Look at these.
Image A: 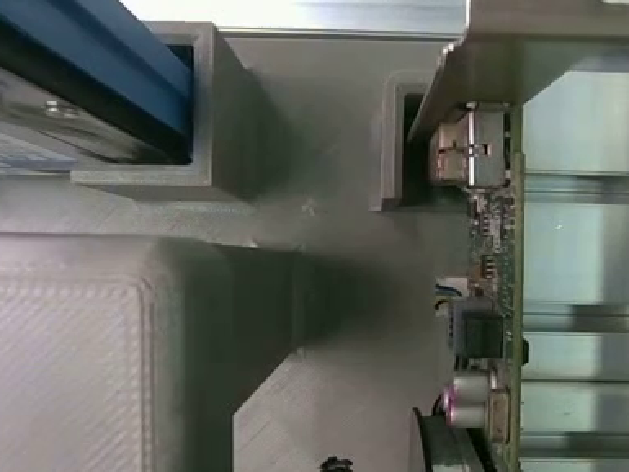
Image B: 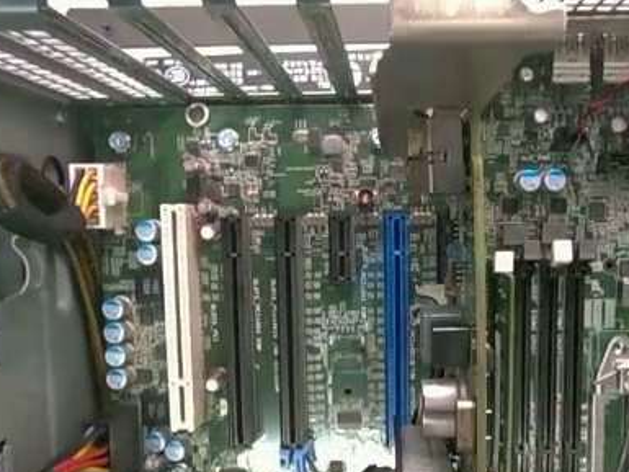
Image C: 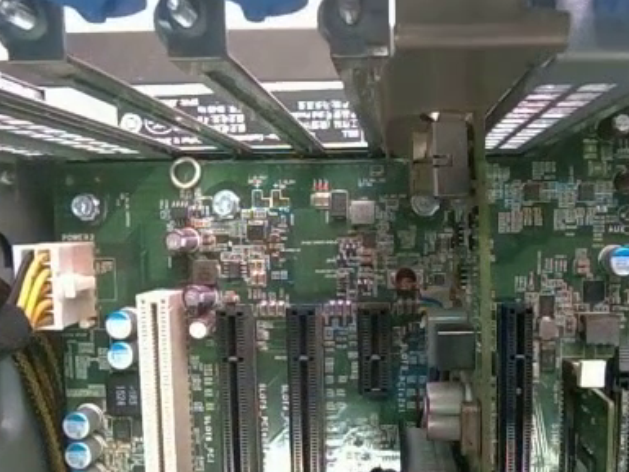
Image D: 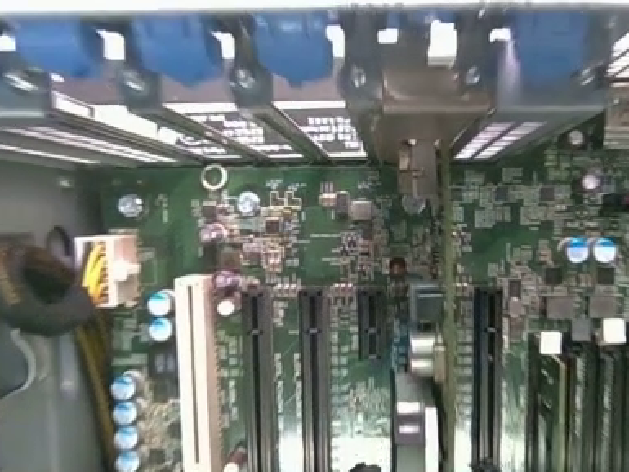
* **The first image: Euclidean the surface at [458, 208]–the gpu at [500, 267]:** 0.076m
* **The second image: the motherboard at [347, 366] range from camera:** 0.250m
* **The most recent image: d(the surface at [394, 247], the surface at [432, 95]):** 0.111m
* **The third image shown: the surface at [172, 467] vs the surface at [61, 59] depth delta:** 0.096m
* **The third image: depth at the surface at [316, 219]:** 0.191m
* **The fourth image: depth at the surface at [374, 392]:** 0.228m
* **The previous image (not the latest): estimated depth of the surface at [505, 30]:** 0.079m
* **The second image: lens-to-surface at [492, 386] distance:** 0.241m
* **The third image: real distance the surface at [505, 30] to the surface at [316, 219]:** 0.116m
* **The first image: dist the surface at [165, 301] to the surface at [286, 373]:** 0.144m
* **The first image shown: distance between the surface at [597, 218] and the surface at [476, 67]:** 0.124m
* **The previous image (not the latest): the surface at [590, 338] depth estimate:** 0.175m
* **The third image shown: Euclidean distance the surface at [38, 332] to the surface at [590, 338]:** 0.157m
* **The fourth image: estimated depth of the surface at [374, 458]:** 0.228m
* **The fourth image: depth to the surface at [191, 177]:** 0.234m
